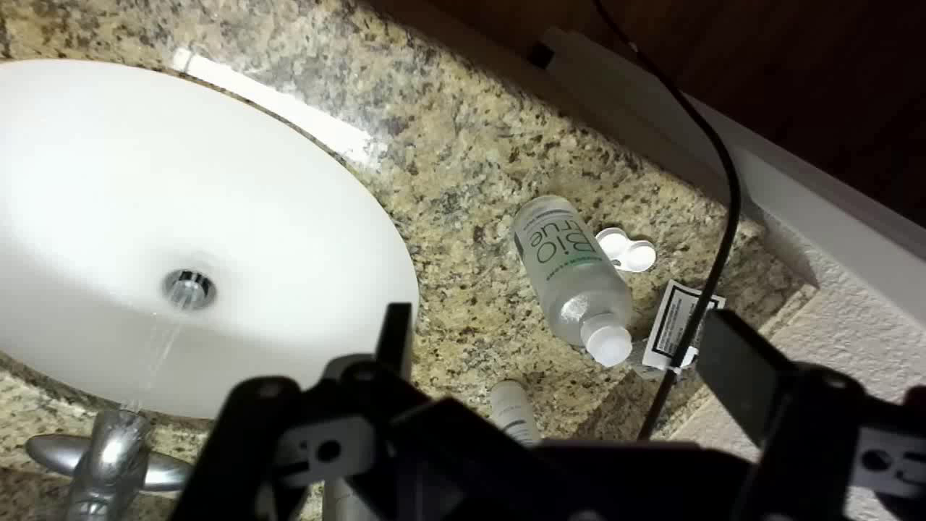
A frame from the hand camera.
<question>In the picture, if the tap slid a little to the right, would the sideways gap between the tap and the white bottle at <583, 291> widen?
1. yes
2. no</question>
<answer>2</answer>
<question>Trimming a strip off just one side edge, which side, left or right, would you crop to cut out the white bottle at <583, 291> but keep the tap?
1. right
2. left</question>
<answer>1</answer>
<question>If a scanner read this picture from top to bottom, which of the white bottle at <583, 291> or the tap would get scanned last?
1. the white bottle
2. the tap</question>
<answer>2</answer>
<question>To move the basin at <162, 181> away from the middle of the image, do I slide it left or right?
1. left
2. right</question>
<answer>1</answer>
